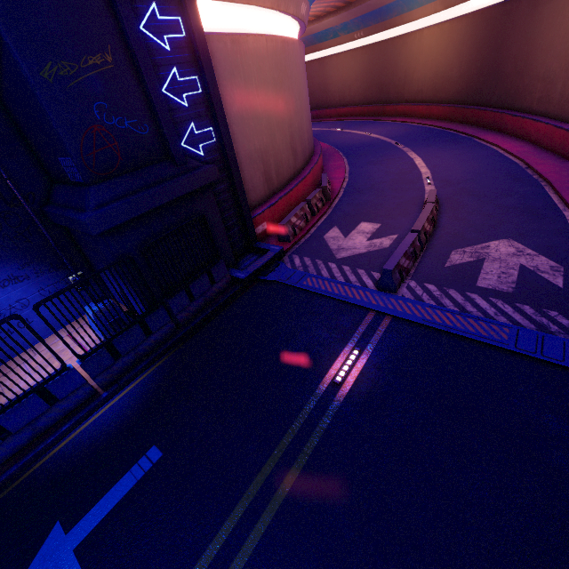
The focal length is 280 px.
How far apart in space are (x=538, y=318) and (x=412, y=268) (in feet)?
11.8

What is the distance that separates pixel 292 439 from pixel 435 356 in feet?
12.9

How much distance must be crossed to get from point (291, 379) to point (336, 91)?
4700 cm

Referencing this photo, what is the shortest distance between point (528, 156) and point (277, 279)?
16752 millimetres

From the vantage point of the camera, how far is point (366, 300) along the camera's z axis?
8.82m

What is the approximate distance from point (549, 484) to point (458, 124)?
29.3 meters

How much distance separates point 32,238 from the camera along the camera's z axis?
29.9 feet

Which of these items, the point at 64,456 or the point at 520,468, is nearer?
the point at 520,468

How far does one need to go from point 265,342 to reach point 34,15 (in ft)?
29.7

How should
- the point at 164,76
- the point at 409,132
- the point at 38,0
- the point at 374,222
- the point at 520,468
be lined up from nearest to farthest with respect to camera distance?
the point at 520,468 < the point at 38,0 < the point at 164,76 < the point at 374,222 < the point at 409,132

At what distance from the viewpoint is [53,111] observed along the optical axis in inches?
260

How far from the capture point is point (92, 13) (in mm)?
6738

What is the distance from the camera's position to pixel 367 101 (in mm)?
38469

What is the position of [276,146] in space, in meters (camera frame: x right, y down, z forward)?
(-0.42, -6.82, 14.04)

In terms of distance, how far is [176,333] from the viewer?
8.97 metres

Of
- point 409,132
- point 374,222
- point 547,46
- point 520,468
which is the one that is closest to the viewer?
point 520,468

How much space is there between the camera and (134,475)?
5.88 meters

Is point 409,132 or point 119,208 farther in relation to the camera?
point 409,132

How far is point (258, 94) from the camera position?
12305mm

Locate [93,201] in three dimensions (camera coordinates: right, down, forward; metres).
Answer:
(-4.95, -2.16, 7.39)

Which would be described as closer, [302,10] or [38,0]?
[38,0]

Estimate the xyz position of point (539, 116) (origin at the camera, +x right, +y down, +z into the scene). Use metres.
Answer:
(16.02, -10.59, 17.89)

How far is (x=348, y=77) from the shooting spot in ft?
129
